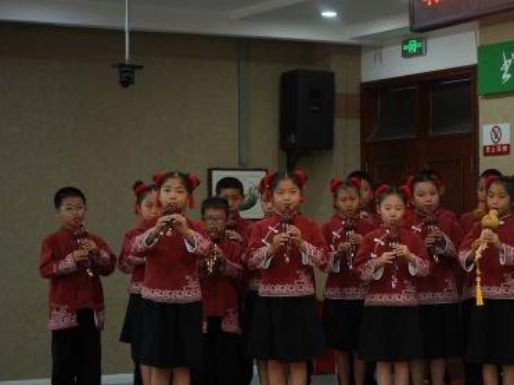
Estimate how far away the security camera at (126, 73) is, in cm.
819.5
